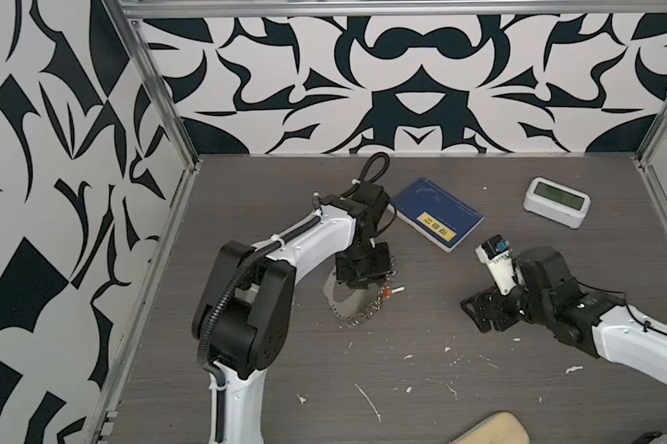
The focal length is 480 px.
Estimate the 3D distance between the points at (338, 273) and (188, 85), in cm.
58.9
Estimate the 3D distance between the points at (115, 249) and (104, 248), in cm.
3.6
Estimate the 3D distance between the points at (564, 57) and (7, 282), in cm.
109.3
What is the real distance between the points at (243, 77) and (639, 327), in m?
0.932
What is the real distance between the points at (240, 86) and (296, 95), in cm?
12.7
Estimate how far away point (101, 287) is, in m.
0.917
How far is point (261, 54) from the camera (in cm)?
104.7
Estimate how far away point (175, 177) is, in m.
1.246
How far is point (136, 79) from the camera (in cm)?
104.5
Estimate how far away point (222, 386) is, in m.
0.559
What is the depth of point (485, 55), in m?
1.059
